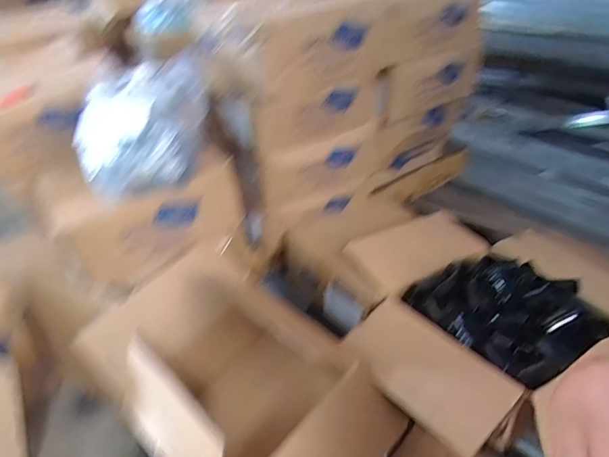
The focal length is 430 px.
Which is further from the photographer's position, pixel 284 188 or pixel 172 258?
pixel 284 188

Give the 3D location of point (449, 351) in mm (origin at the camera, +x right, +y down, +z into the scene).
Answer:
(233, 198, 687)

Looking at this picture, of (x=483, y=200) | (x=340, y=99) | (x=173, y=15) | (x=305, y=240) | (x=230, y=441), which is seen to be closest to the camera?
(x=230, y=441)

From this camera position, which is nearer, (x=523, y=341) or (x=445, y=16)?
(x=523, y=341)

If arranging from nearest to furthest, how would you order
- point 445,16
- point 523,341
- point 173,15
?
point 523,341
point 445,16
point 173,15

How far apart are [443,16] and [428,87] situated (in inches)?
8.08

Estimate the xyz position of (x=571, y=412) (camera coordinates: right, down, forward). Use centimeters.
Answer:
(27.9, 19.2, 44.7)

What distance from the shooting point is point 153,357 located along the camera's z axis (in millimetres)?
638

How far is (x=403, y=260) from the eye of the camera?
37.78 inches

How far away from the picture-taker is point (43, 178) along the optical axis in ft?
2.80

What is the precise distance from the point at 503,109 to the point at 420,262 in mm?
1633

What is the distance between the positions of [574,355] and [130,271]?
2.534ft

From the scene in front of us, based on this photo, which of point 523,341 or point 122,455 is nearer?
point 523,341

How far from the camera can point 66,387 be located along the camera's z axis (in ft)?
3.01

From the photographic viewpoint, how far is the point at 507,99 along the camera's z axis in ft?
7.10

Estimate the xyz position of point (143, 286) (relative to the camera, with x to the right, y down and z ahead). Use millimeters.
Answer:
(-307, 110, 816)

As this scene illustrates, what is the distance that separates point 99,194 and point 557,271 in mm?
909

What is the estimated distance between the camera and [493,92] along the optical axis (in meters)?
2.15

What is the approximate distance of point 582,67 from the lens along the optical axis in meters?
1.70

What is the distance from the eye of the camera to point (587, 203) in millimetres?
1409

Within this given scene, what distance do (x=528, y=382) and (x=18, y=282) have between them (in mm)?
927

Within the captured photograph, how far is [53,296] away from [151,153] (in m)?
0.37

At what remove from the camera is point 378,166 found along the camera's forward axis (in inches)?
45.12
